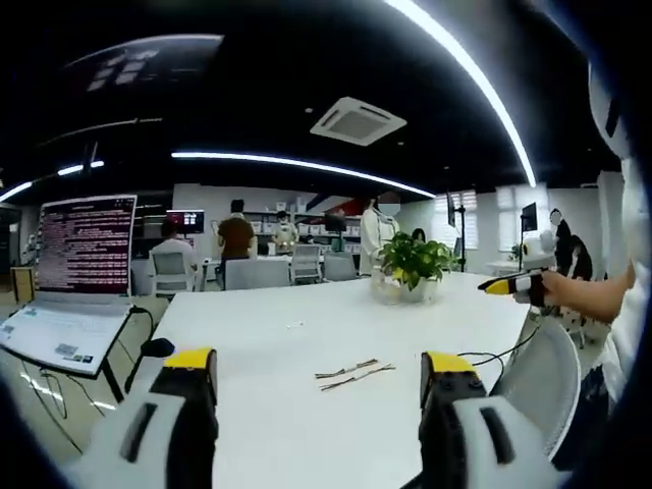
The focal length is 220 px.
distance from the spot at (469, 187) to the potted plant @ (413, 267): 565.1 cm.
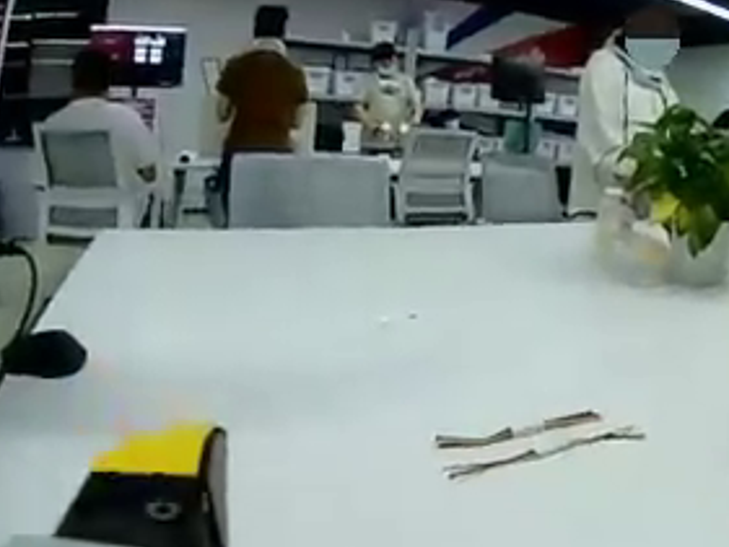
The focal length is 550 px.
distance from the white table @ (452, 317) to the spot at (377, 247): 43.1 cm.
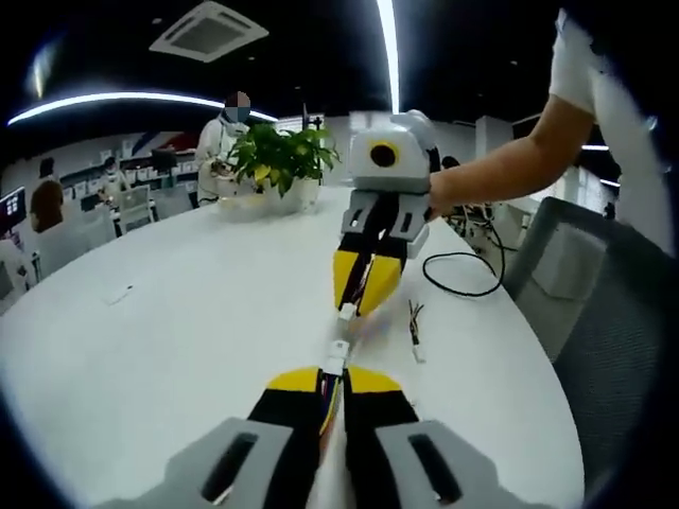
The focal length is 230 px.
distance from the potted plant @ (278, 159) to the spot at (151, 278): 49.1 cm.
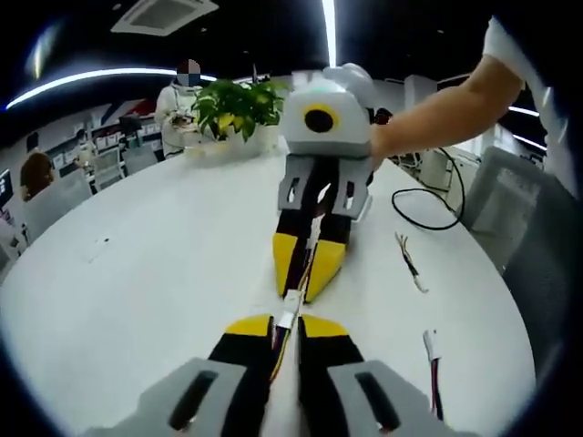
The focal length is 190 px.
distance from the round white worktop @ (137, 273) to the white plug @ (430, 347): 28.1 cm.
